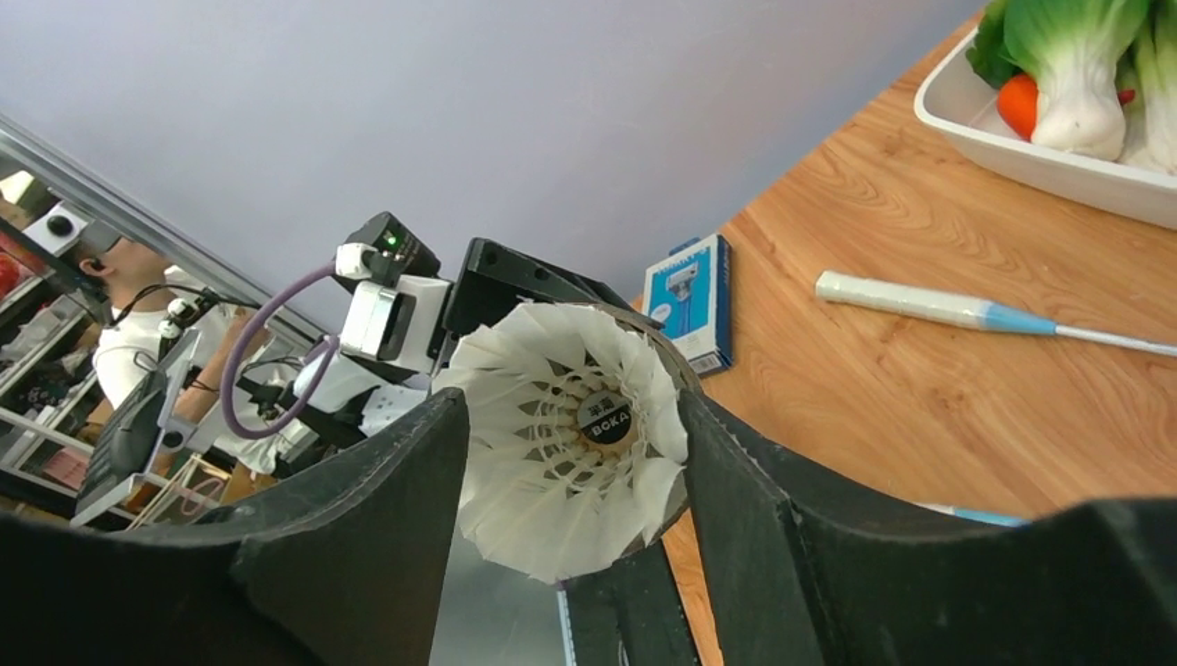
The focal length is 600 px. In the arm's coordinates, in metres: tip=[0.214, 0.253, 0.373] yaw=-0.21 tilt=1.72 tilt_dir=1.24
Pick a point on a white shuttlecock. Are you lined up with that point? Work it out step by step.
White shuttlecock: pixel (561, 378)
Going straight down, the gripper lands at: (626, 457)
Gap right in the image ≈ -0.006 m
Gap up in the image ≈ 0.019 m
Image right, in the arm's axes = (cos(yaw), sin(yaw)) = (cos(-0.21), sin(-0.21)) = (0.978, -0.208)
Image up, in the arm's axes = (-sin(yaw), cos(yaw)) = (0.208, 0.978)
Move = gap right × image right + gap up × image up = -0.006 × (0.978, -0.208) + 0.019 × (0.208, 0.978) = (-0.002, 0.020) m
Goal = tip + move = (0.214, 0.253) + (-0.002, 0.020) = (0.212, 0.273) m
Distance to move = √((-0.002)² + 0.020²) = 0.02010 m
Lined up (within 0.02 m)? 0.02010 ≥ 0.02, so no
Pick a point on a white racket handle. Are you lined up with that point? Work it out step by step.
White racket handle: pixel (950, 308)
Going straight down, the gripper lands at: (626, 457)
Gap right in the image ≈ 0.118 m
Gap up in the image ≈ 0.279 m
Image right, in the arm's axes = (cos(yaw), sin(yaw)) = (cos(-0.21), sin(-0.21)) = (0.978, -0.208)
Image up, in the arm's axes = (-sin(yaw), cos(yaw)) = (0.208, 0.978)
Move = gap right × image right + gap up × image up = 0.118 × (0.978, -0.208) + 0.279 × (0.208, 0.978) = (0.173, 0.248) m
Goal = tip + move = (0.214, 0.253) + (0.173, 0.248) = (0.387, 0.501) m
Distance to move = √(0.173² + 0.248²) = 0.302 m
Lined up (within 0.02 m)? 0.302 ≥ 0.02, so no
